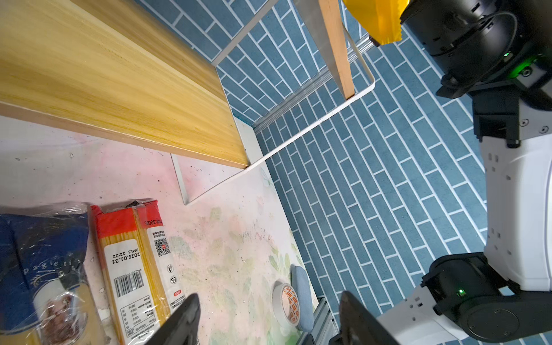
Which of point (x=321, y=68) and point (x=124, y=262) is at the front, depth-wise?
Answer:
Point (x=124, y=262)
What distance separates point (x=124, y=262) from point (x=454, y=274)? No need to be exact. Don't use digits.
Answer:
Forty-six centimetres
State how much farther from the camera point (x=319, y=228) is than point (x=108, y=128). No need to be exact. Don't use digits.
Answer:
Sixty centimetres
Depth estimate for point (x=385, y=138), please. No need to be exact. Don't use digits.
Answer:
Sixty-six centimetres
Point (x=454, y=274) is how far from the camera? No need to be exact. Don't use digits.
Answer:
Twenty-nine centimetres
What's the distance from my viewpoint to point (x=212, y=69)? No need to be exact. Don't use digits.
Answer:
Thirty-four centimetres
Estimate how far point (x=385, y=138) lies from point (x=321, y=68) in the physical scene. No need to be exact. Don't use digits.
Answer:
Thirty-five centimetres
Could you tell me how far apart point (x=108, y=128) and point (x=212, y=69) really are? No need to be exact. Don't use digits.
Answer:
Twenty-five centimetres
